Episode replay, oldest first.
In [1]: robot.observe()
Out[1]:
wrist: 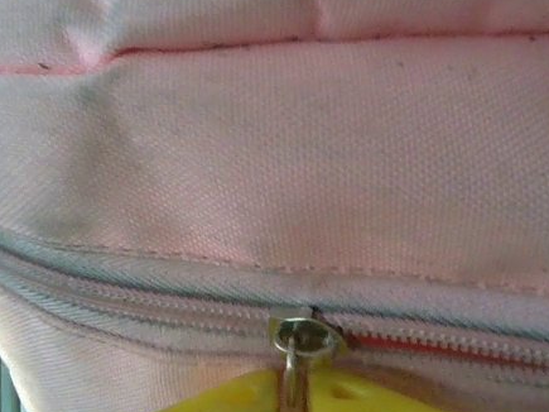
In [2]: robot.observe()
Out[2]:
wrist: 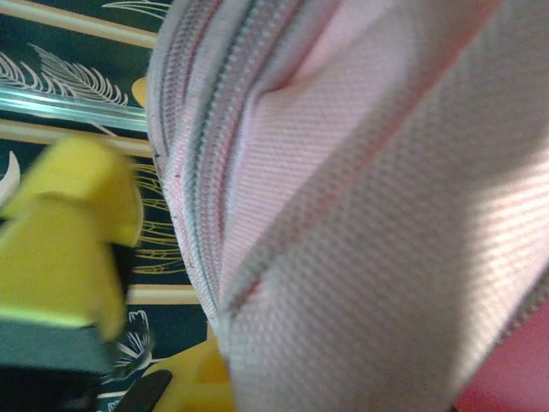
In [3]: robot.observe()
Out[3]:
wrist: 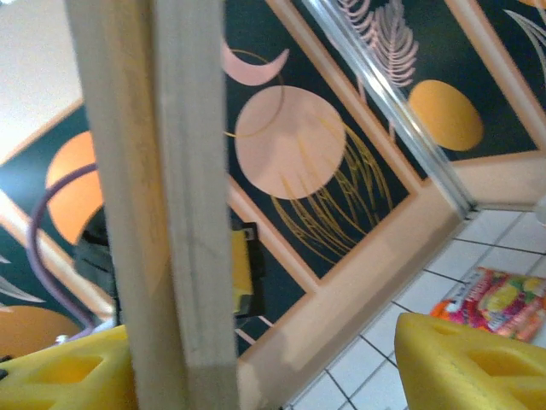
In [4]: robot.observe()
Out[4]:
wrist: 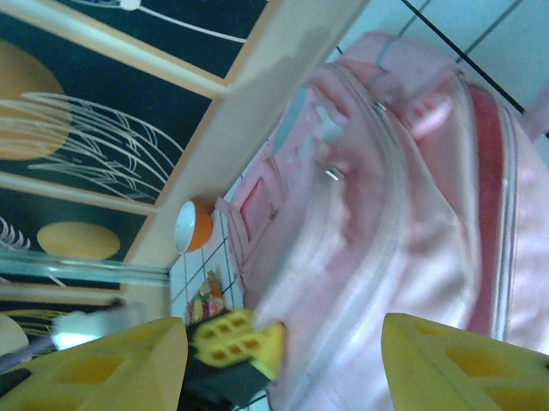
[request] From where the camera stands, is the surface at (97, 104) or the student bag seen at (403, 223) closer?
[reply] the student bag seen at (403, 223)
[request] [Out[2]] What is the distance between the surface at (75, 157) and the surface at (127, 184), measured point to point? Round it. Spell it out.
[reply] two centimetres
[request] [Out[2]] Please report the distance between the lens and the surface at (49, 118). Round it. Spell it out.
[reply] seventy-seven centimetres
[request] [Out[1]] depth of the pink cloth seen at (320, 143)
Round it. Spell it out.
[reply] eight centimetres
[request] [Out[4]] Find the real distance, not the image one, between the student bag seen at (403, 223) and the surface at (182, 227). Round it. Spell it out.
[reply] sixty-four centimetres
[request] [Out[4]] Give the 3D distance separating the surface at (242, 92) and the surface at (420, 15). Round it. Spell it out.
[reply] thirty centimetres
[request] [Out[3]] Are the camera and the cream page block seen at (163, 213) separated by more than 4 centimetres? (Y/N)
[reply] Y
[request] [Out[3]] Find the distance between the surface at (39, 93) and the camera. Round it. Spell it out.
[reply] sixty-five centimetres
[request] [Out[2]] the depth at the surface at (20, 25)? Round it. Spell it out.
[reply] fifty-eight centimetres
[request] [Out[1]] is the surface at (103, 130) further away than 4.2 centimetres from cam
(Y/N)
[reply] Y
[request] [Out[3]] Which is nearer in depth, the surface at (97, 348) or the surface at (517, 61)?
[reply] the surface at (97, 348)
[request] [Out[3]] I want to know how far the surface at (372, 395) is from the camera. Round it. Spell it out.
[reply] fifty-six centimetres
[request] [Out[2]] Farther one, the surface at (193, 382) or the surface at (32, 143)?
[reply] the surface at (32, 143)
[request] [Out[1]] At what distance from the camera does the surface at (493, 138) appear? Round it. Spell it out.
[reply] eight centimetres
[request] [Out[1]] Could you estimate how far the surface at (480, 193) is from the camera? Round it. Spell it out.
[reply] eight centimetres
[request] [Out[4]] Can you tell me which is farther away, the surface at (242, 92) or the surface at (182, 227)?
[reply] the surface at (182, 227)
